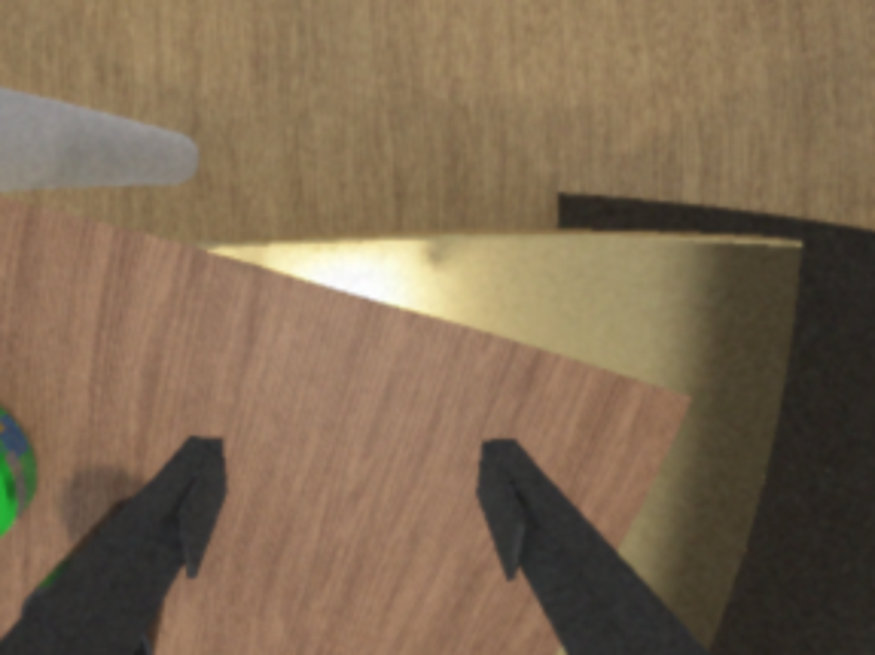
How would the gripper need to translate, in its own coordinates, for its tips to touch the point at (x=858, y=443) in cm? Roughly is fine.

Right by 39 cm / down by 10 cm / forward by 17 cm.

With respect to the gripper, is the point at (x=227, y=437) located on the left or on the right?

Left.

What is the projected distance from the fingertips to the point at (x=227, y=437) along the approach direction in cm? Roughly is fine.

About 15 cm.

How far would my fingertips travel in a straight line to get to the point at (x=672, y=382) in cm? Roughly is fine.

About 24 cm.

